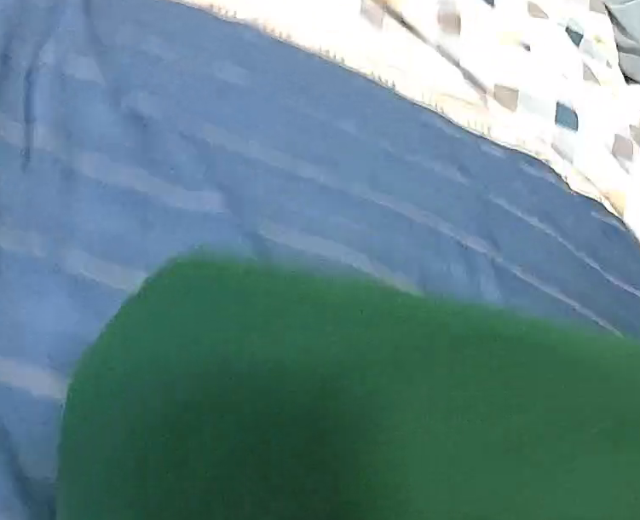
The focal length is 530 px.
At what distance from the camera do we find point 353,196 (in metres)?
0.37

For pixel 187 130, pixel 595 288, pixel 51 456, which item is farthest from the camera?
pixel 595 288

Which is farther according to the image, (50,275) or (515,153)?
(515,153)

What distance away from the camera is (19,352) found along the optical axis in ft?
0.71

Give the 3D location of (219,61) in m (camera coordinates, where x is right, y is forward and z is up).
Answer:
(-0.079, 0.381, 0.158)

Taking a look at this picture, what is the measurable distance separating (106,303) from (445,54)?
425 millimetres

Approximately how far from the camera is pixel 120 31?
35.4 cm

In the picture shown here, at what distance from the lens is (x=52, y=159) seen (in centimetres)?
27.8

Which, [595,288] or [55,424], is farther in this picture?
[595,288]

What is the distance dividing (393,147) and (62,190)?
0.25 meters

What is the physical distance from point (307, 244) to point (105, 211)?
12.4 centimetres

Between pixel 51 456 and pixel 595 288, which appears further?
pixel 595 288

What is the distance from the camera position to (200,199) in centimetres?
30.7

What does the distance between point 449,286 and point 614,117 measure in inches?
15.48

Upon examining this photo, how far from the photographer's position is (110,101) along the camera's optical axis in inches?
12.47

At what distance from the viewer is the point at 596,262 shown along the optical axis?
1.518 ft

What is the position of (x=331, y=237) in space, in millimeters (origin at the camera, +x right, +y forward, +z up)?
(8, 337, 15)

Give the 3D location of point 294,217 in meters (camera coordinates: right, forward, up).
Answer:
(-0.016, 0.332, 0.027)

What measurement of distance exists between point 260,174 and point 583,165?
361 mm

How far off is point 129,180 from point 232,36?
0.600 ft

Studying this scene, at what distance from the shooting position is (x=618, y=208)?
0.51 meters

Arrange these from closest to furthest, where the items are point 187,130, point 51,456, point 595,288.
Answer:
point 51,456 → point 187,130 → point 595,288

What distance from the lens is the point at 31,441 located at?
0.20m
